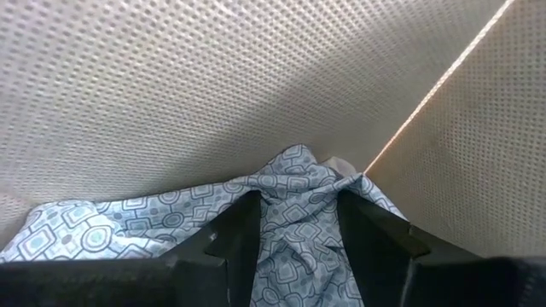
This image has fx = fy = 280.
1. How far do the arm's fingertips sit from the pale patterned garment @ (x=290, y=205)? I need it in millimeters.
6 mm
